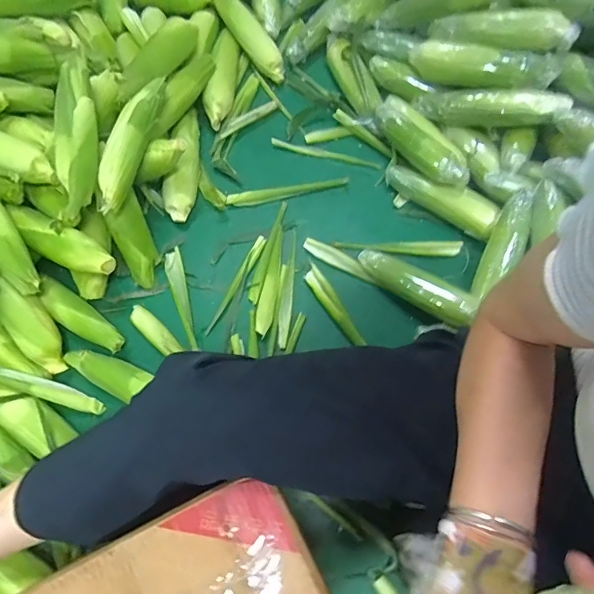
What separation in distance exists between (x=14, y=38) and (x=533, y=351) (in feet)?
2.556

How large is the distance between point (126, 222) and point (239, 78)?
1.185ft

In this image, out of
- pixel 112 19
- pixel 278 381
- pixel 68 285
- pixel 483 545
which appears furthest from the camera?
pixel 112 19

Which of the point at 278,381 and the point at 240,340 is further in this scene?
the point at 240,340

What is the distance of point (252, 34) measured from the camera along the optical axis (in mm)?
780

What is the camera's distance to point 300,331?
682 mm

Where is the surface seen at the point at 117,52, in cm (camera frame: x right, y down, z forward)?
(-32.8, -44.6, 78.9)

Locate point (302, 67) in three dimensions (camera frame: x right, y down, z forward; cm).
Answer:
(1.1, -44.3, 83.5)

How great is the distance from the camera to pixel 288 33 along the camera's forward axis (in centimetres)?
85.7

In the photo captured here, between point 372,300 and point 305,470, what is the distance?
0.343 metres

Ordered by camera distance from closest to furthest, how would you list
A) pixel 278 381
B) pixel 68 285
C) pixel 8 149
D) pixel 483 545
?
pixel 483 545 → pixel 278 381 → pixel 8 149 → pixel 68 285

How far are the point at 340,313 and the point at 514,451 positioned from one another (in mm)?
358

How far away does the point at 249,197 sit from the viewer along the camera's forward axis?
0.737 m

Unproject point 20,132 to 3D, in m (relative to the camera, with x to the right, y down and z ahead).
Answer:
(-0.408, -0.243, 0.639)

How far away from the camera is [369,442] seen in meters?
0.434

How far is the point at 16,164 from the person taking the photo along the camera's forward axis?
0.603m

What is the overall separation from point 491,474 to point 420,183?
489 mm

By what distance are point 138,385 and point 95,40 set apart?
645mm

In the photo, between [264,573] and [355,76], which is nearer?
[264,573]

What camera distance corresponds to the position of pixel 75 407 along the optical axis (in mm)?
640

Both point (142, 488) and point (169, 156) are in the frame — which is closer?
point (142, 488)

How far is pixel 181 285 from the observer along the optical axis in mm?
693

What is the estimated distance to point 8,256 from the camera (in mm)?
599
